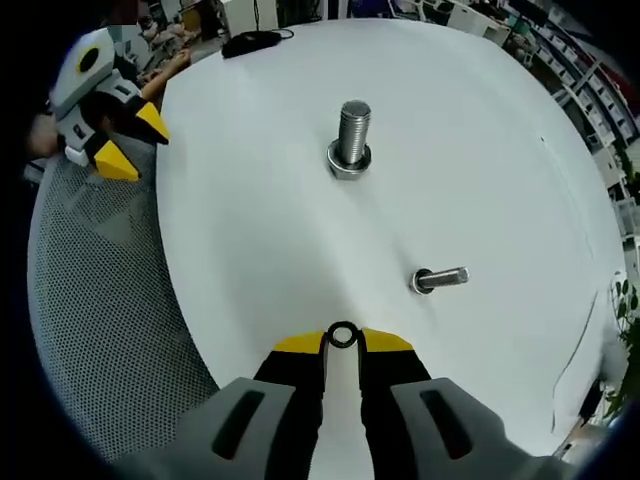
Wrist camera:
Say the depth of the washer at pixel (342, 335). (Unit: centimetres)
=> 13.5 centimetres
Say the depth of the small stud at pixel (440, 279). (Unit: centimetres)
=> 11.5 centimetres
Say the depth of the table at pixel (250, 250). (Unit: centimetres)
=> 15.9 centimetres
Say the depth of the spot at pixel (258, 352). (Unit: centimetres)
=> 13.9 centimetres
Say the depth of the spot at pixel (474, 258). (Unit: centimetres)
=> 16.1 centimetres
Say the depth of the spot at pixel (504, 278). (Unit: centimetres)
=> 15.6 centimetres
